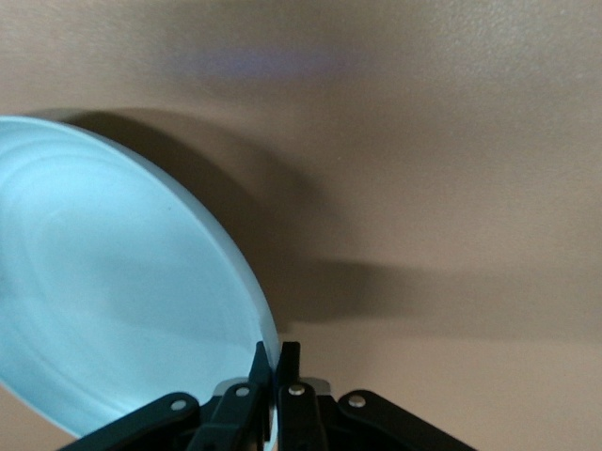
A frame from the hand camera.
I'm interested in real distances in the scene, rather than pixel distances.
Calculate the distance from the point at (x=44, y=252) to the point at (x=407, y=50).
~0.187 m.
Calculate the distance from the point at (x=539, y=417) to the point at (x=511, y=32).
~0.186 m.
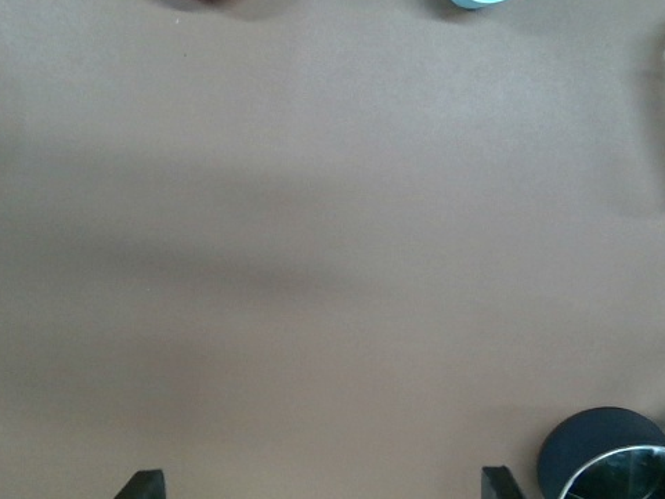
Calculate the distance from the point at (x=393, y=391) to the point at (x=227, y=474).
~0.231 m.
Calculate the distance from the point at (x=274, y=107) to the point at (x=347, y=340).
~0.259 m.
